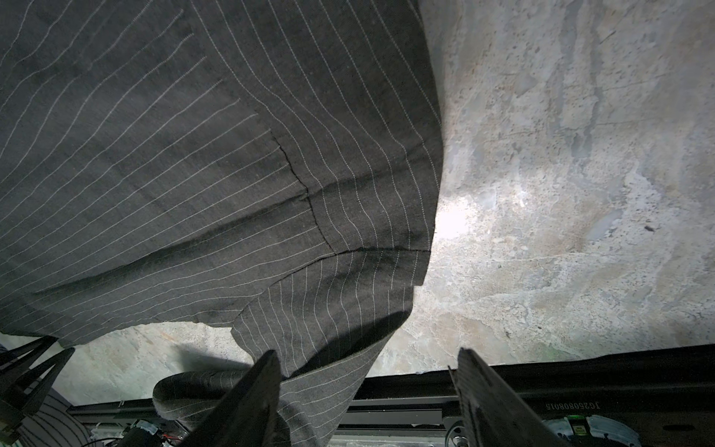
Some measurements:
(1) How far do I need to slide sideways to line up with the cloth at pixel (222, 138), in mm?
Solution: Close to 92 millimeters to the left.
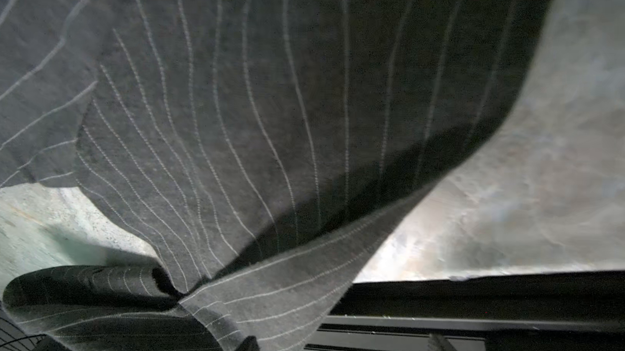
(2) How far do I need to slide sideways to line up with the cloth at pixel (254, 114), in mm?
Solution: Close to 23 millimeters to the left.
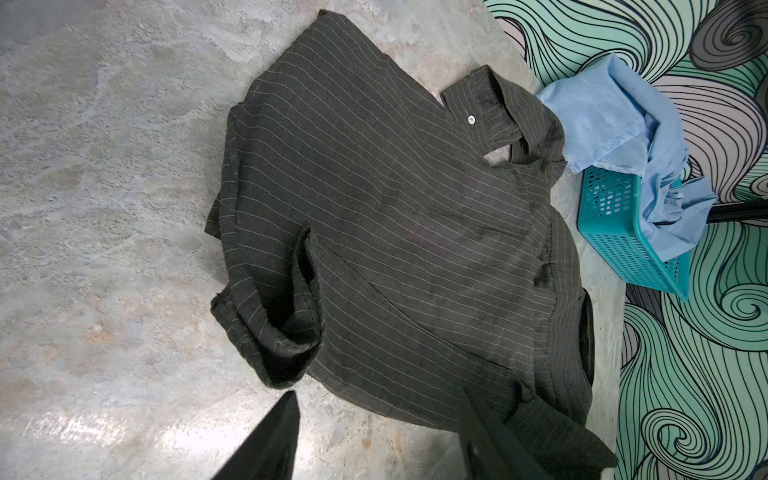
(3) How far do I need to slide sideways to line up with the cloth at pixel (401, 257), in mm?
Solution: Close to 29 millimeters to the right.
